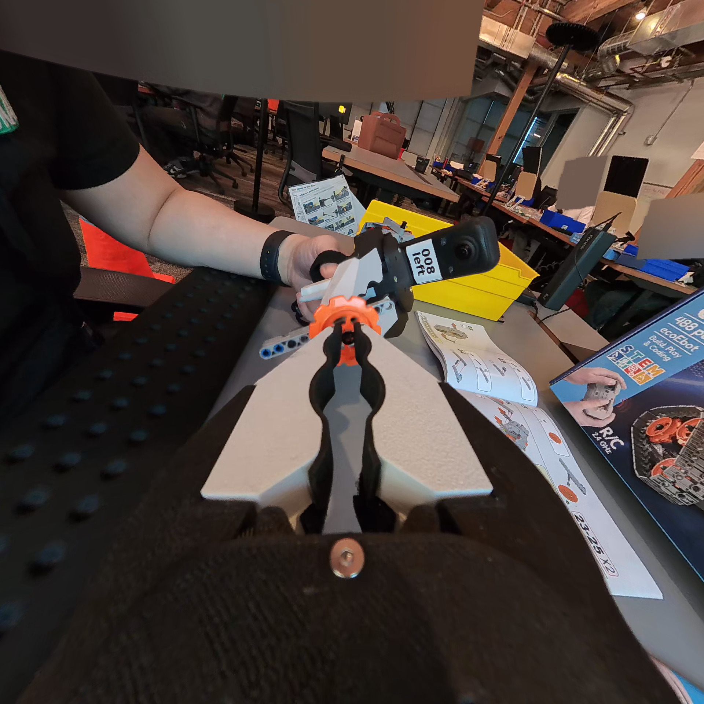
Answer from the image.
<question>How much distance separates the camera from the grey perforated beam near (283, 344)? Use inches. Digits only.</question>
<answer>6.9</answer>
<question>If I'm looking through this camera, how far away is the grey desk near (622, 510)? Use inches. Digits only.</question>
<answer>10.7</answer>
<question>When you look at this picture and think about how far things are from the camera, which would you say is nearer, the point at (20, 388) or the open instruction booklet near (487, 365)?</question>
<answer>point at (20, 388)</answer>
<question>Camera-wise, the blue kit box near (647, 400) or the point at (248, 186), which is closer?</question>
<answer>blue kit box near (647, 400)</answer>
<question>distance from camera to the point at (216, 175)? Use inches. Digits only.</question>
<answer>139.6</answer>
